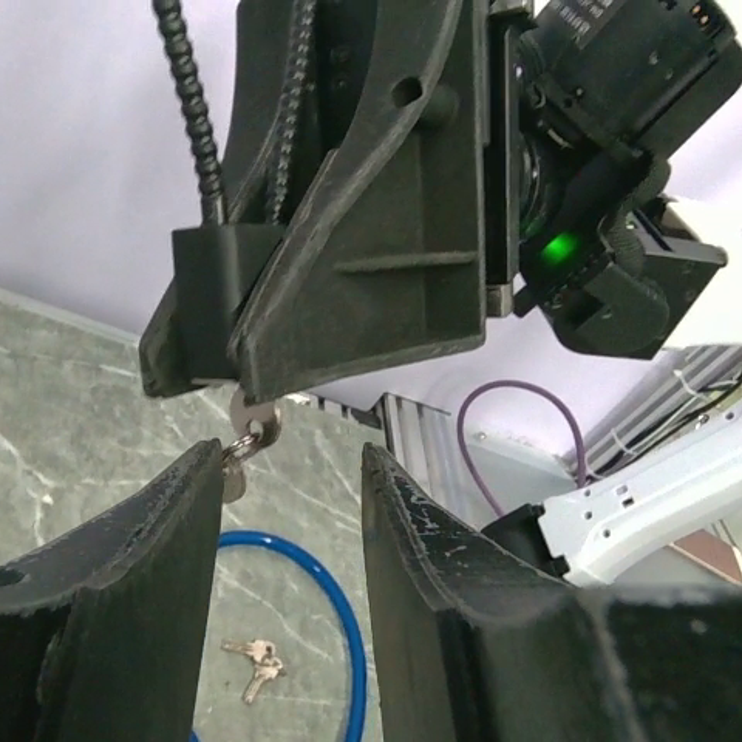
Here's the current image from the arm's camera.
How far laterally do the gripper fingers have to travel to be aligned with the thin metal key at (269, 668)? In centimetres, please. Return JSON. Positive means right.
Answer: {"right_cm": -3.2}
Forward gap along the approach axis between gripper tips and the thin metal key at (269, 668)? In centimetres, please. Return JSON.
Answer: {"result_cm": 6.1}
